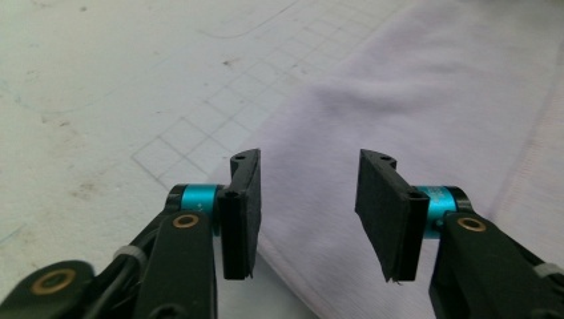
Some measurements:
Query: I need to know: is pixel 237,204 nearer the camera than pixel 359,55 is? (yes/no)
Result: yes
Query: Determine whether pixel 80,130 or pixel 345,63 is closer to the camera.
Result: pixel 80,130
Query: What's the spatial distance between pixel 359,55 and pixel 237,204? A rough figure will do. Say it as you would aloud.
Result: twenty centimetres
Query: I need to know which of pixel 234,275 and pixel 440,104 is farther from the camera.
Result: pixel 440,104
Query: Give an estimate of the distance between pixel 234,275 and pixel 345,63. A rough figure will do. Say it as you would aloud.
Result: nineteen centimetres
